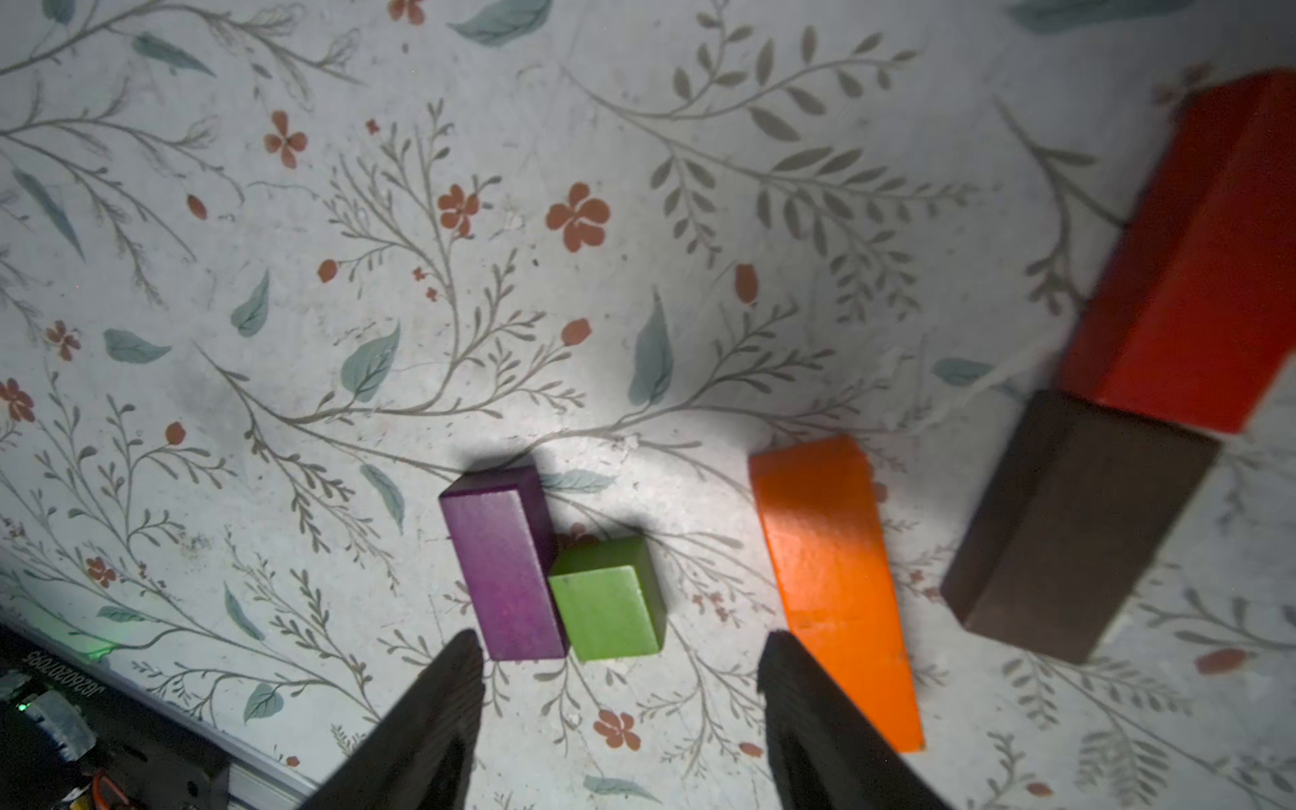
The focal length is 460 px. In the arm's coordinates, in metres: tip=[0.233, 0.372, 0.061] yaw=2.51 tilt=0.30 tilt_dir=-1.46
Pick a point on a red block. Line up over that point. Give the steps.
Red block: at (1168, 364)
Going straight down, the gripper lands at: (665, 528)
Error right in the picture ≈ 0.107 m
Error up in the picture ≈ 0.056 m
Picture right, in the arm's axes = (cos(yaw), sin(yaw)) = (cos(2.51), sin(2.51)) = (-0.807, 0.590)
Picture up, in the arm's axes = (-sin(yaw), cos(yaw)) = (-0.590, -0.807)
Move = error right × picture right + error up × picture up = 0.107 × (-0.807, 0.590) + 0.056 × (-0.590, -0.807) = (-0.119, 0.018) m
Target = tip + move = (0.233, 0.372) + (-0.119, 0.018) = (0.114, 0.390) m
Length of the move = √((-0.119)² + 0.018²) = 0.120 m
Lined up before moving (within 0.02 m)? 0.120 ≥ 0.02, so no
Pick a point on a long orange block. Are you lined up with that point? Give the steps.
Long orange block: at (812, 482)
Going straight down, the gripper lands at: (665, 528)
Error right in the picture ≈ 0.039 m
Error up in the picture ≈ 0.024 m
Picture right, in the arm's axes = (cos(yaw), sin(yaw)) = (cos(2.51), sin(2.51)) = (-0.807, 0.590)
Picture up, in the arm's axes = (-sin(yaw), cos(yaw)) = (-0.590, -0.807)
Move = error right × picture right + error up × picture up = 0.039 × (-0.807, 0.590) + 0.024 × (-0.590, -0.807) = (-0.046, 0.004) m
Target = tip + move = (0.233, 0.372) + (-0.046, 0.004) = (0.187, 0.376) m
Length of the move = √((-0.046)² + 0.004²) = 0.046 m
Lined up (within 0.02 m)? 0.046 ≥ 0.02, so no
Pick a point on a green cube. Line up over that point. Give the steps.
Green cube: at (605, 586)
Going straight down, the gripper lands at: (665, 528)
Error right in the picture ≈ -0.016 m
Error up in the picture ≈ -0.013 m
Picture right, in the arm's axes = (cos(yaw), sin(yaw)) = (cos(2.51), sin(2.51)) = (-0.807, 0.590)
Picture up, in the arm's axes = (-sin(yaw), cos(yaw)) = (-0.590, -0.807)
Move = error right × picture right + error up × picture up = -0.016 × (-0.807, 0.590) + (-0.013) × (-0.590, -0.807) = (0.021, 0.001) m
Target = tip + move = (0.233, 0.372) + (0.021, 0.001) = (0.254, 0.373) m
Length of the move = √(0.021² + 0.001²) = 0.021 m
Lined up before moving (within 0.02 m)? 0.021 ≥ 0.02, so no
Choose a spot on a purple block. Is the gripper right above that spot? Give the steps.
Purple block: at (493, 504)
Going straight down, the gripper lands at: (665, 528)
Error right in the picture ≈ -0.051 m
Error up in the picture ≈ 0.009 m
Picture right, in the arm's axes = (cos(yaw), sin(yaw)) = (cos(2.51), sin(2.51)) = (-0.807, 0.590)
Picture up, in the arm's axes = (-sin(yaw), cos(yaw)) = (-0.590, -0.807)
Move = error right × picture right + error up × picture up = -0.051 × (-0.807, 0.590) + 0.009 × (-0.590, -0.807) = (0.036, -0.037) m
Target = tip + move = (0.233, 0.372) + (0.036, -0.037) = (0.269, 0.335) m
Length of the move = √(0.036² + (-0.037)²) = 0.052 m
Lined up (within 0.02 m)? 0.052 ≥ 0.02, so no
